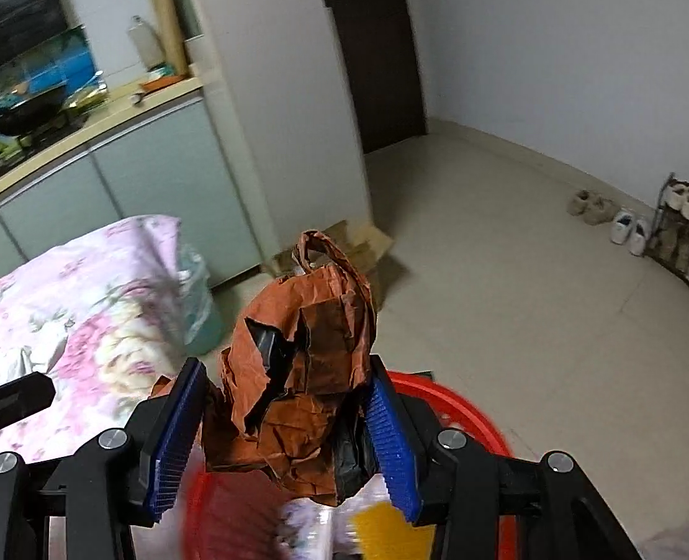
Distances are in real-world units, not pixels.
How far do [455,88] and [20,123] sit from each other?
2115 mm

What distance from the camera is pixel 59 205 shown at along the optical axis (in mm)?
899

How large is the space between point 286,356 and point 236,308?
1.276 m

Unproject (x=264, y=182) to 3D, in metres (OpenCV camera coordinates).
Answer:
(-0.208, -0.258, 0.973)

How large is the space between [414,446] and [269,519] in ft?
0.870

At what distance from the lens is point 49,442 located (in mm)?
218

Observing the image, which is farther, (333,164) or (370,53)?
(370,53)

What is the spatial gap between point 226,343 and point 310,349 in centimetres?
118.7

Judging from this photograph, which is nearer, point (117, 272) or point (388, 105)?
point (117, 272)

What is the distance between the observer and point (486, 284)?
123.6 cm

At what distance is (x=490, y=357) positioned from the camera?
102.8 cm

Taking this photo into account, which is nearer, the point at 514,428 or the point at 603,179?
the point at 514,428

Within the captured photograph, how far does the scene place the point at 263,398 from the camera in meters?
0.101

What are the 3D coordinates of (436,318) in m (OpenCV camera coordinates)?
(0.288, 0.118, 1.170)

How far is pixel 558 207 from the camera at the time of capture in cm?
148.5

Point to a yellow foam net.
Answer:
(389, 555)

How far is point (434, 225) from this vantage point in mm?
1524

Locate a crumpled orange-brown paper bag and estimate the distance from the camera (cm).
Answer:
(305, 357), 10.2 cm

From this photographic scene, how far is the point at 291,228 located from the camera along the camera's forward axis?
1.096m
